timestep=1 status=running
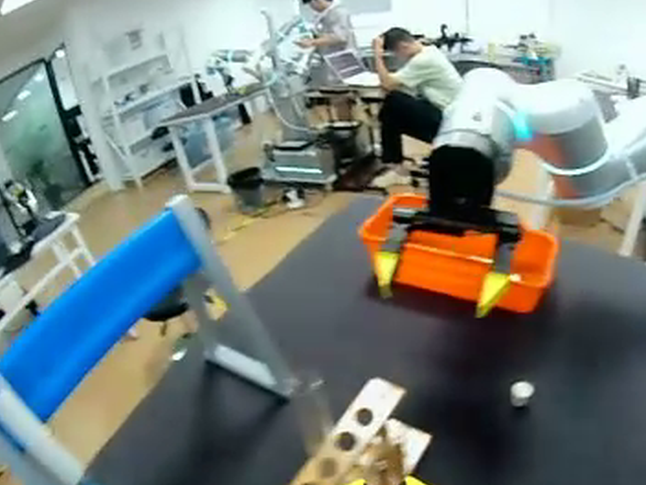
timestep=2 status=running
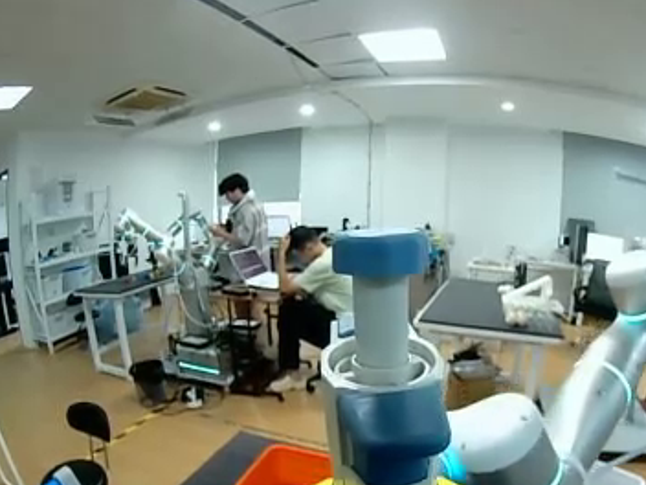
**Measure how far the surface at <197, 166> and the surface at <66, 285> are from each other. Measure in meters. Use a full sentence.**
The segment joining the surface at <197, 166> and the surface at <66, 285> has a length of 3.12 m.

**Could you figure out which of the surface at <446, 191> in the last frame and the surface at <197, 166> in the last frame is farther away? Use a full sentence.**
Comparing how far the surface at <446, 191> in the last frame and the surface at <197, 166> in the last frame are from the camera, the farther is the surface at <197, 166> in the last frame.

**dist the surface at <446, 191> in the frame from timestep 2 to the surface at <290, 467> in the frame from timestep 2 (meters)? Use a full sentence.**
The distance separating the surface at <446, 191> in the frame from timestep 2 and the surface at <290, 467> in the frame from timestep 2 is roughly 4.81 m.

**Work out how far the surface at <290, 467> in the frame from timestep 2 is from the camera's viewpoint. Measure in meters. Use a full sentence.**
The surface at <290, 467> in the frame from timestep 2 appears at a camera distance of 0.63 m.

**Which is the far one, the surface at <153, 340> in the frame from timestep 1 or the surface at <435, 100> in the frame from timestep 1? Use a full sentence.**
Of the pair the surface at <153, 340> in the frame from timestep 1 and the surface at <435, 100> in the frame from timestep 1, the one farther out is the surface at <435, 100> in the frame from timestep 1.

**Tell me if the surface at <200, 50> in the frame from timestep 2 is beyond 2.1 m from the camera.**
Yes.

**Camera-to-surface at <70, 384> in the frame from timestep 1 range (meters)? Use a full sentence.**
The photo places the surface at <70, 384> in the frame from timestep 1 at a depth of 0.28 m.

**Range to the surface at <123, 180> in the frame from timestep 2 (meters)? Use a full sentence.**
From where the picture was taken, the surface at <123, 180> in the frame from timestep 2 is about 4.95 m away.

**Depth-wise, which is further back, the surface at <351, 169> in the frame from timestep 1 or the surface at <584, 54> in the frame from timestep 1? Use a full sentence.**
Between the surface at <351, 169> in the frame from timestep 1 and the surface at <584, 54> in the frame from timestep 1, the greater distance from the camera belongs to the surface at <584, 54> in the frame from timestep 1.

